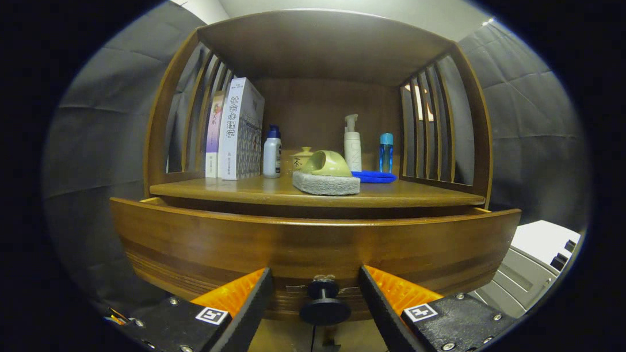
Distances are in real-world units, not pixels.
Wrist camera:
pixel (285, 198) distance from pixel (209, 103):
13.3 inches
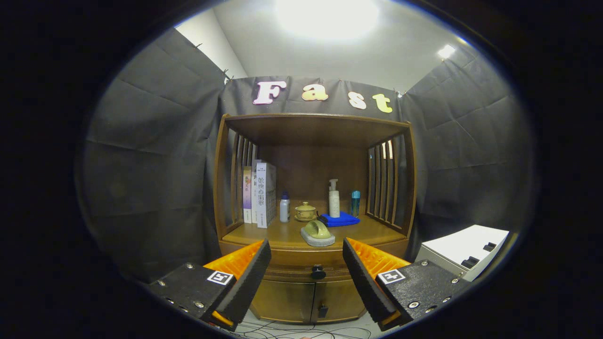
pixel (374, 133) distance from pixel (329, 161):
11.1 inches
